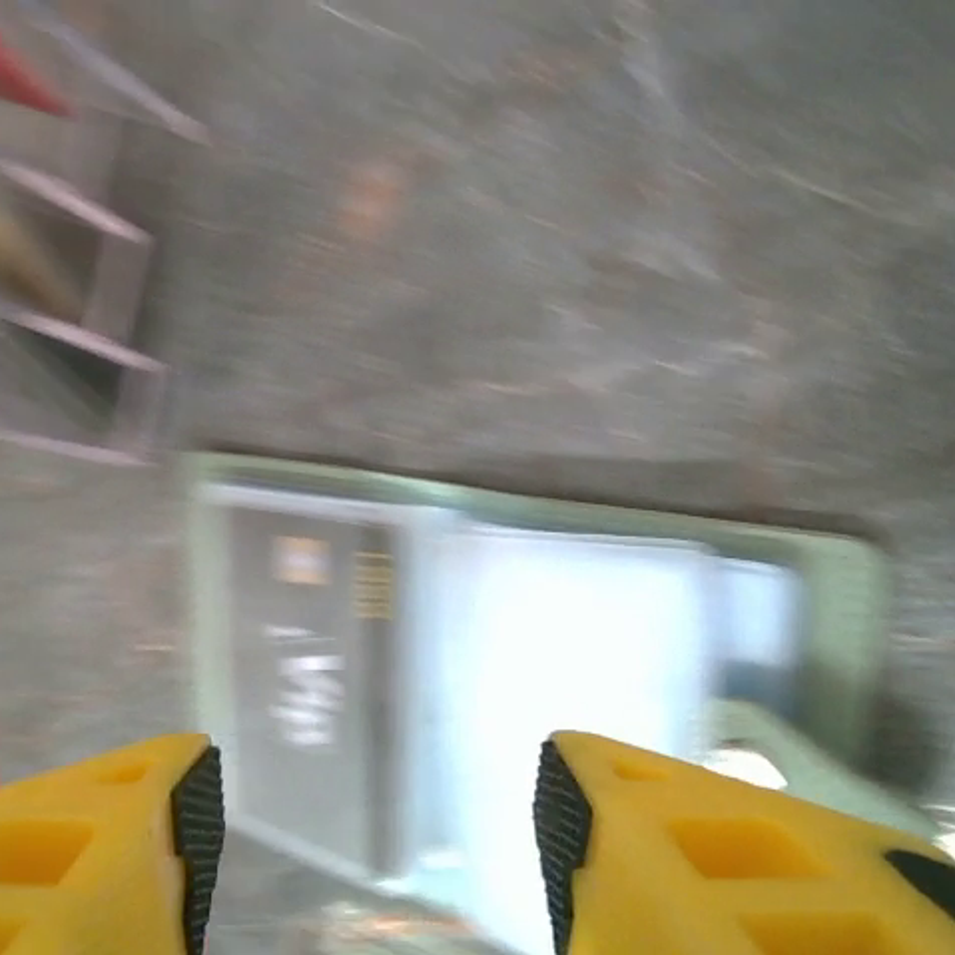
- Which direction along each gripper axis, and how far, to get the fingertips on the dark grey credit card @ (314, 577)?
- left 1.5 cm, down 2.9 cm, forward 8.4 cm
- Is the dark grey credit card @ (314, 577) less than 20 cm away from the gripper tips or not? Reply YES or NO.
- YES
